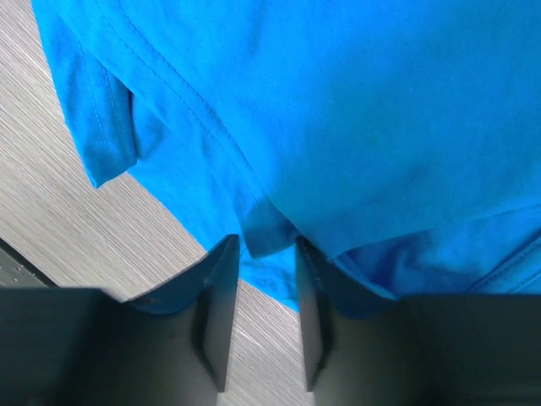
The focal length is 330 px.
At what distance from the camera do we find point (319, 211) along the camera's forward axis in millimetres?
130

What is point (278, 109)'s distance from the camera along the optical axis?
11.6 cm

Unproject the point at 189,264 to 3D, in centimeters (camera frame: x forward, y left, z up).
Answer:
(21.4, 5.3, -4.0)

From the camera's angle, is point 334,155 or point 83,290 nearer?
point 83,290

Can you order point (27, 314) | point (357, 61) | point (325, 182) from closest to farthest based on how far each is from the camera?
point (27, 314) < point (357, 61) < point (325, 182)

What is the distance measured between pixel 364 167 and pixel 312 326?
60 millimetres

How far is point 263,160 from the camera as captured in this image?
131mm

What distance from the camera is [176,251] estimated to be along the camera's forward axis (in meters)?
0.212

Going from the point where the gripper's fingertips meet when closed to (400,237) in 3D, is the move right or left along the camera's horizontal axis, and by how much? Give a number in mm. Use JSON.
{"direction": "right", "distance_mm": 56}

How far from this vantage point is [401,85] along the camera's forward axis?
100 millimetres

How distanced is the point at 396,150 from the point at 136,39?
3.72 inches

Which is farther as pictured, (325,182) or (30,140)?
(30,140)

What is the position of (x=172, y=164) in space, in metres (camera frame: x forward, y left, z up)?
(0.165, 0.050, 0.019)

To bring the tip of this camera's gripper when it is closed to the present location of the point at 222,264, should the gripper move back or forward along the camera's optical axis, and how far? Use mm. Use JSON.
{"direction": "back", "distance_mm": 44}

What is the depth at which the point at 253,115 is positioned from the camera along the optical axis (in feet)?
0.400

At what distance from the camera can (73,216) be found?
23.0 cm

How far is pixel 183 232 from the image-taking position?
0.199 metres

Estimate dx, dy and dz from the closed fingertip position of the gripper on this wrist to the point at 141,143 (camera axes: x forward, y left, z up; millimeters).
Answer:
(7, 59, 46)

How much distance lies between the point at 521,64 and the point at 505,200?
0.042 meters

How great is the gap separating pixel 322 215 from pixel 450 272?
0.204ft

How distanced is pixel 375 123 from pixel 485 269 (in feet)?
0.265

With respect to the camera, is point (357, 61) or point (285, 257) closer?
point (357, 61)

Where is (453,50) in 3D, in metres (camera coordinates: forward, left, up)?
(0.093, -0.052, 0.043)

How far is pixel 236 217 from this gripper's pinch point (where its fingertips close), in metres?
0.025

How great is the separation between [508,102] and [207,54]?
3.75 inches

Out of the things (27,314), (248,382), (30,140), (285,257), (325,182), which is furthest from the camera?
(248,382)

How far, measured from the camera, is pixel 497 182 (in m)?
0.105
